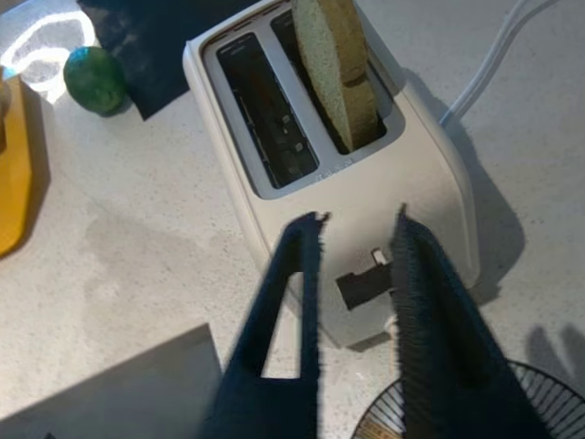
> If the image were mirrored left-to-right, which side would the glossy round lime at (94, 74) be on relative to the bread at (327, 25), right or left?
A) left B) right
B)
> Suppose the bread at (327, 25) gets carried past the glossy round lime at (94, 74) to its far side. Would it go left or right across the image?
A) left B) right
A)
